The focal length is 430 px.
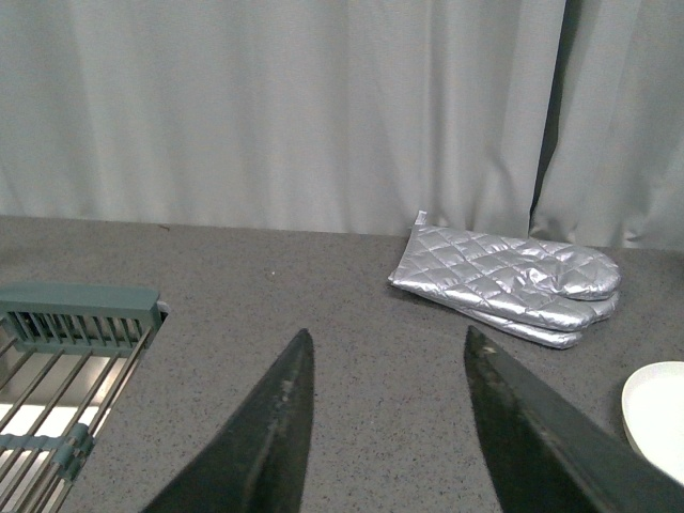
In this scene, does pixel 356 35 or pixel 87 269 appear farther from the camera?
pixel 87 269

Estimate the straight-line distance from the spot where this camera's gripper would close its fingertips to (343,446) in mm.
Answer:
294

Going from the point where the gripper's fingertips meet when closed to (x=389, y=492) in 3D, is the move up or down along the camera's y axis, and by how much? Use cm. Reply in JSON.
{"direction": "down", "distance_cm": 16.0}

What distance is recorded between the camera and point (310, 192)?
62.7 cm

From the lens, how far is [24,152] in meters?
0.62

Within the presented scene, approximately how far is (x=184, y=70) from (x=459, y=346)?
0.48 m

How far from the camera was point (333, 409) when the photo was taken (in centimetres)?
39.2

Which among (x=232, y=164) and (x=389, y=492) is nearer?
(x=389, y=492)

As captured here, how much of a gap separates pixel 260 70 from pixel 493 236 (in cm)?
37.8

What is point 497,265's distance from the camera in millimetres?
534

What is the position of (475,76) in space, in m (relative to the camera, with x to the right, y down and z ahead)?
(0.166, -0.232, 0.529)

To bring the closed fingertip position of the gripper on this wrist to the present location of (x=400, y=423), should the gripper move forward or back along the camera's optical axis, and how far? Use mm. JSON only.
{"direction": "forward", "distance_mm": 279}

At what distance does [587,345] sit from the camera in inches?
18.78

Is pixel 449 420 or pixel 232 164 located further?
pixel 232 164

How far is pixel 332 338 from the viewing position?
0.47m

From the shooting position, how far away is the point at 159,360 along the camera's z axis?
0.44 meters

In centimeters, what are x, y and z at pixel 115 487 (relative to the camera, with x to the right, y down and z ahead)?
(-17.8, 17.8, 33.3)

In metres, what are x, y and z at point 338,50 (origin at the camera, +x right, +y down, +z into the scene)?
(-0.004, -0.260, 0.521)

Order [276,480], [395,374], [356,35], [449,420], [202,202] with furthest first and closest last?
1. [202,202]
2. [356,35]
3. [395,374]
4. [449,420]
5. [276,480]

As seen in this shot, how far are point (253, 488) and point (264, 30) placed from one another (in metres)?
0.56

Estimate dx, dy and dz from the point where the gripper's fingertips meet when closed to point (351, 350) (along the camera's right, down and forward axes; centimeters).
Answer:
(0.0, 7.5, 35.5)

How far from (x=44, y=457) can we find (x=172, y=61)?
46.1 centimetres

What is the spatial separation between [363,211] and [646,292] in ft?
1.30

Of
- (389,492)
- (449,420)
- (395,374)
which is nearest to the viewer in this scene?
(389,492)

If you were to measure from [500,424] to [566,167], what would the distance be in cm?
58.2

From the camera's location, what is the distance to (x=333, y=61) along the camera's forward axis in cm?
52.8

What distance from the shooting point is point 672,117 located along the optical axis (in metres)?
0.55
